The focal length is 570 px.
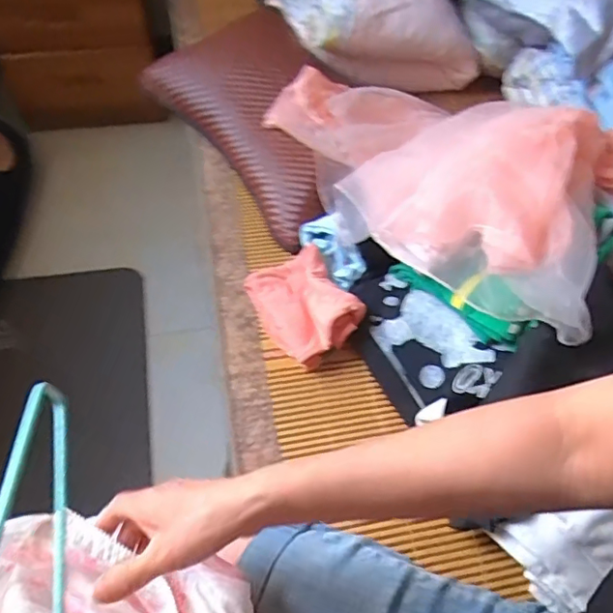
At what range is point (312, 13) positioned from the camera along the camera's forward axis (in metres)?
0.955

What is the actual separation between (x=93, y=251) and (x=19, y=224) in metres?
0.191

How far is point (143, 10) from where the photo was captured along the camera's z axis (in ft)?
4.523

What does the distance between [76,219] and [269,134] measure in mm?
864

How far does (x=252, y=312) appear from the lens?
70.2 centimetres

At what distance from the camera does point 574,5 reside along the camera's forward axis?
2.602 ft

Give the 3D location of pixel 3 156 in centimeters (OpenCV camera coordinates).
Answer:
(-75.5, -37.5, 140.7)

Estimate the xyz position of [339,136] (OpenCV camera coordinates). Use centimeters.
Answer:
(4.5, -23.1, 77.2)

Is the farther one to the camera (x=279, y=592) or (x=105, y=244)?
(x=105, y=244)

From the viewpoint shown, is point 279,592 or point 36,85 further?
point 36,85

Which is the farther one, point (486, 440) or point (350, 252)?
point (350, 252)

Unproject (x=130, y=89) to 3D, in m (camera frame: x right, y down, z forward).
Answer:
(-0.488, -0.601, 1.564)

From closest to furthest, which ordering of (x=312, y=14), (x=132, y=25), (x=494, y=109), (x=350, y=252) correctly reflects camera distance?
(x=494, y=109), (x=350, y=252), (x=312, y=14), (x=132, y=25)

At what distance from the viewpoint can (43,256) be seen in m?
1.486

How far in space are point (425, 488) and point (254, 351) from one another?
1.136 ft

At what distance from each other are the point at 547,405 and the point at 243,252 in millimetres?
487

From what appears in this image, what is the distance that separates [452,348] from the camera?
0.631 m

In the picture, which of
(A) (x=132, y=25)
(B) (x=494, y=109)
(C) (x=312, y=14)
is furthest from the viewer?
(A) (x=132, y=25)

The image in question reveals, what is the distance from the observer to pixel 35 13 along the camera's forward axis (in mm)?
1405

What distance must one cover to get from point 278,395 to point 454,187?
0.973 ft

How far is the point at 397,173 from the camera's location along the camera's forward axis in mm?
663

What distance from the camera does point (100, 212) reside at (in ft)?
4.856

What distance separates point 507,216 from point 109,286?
101.2 cm
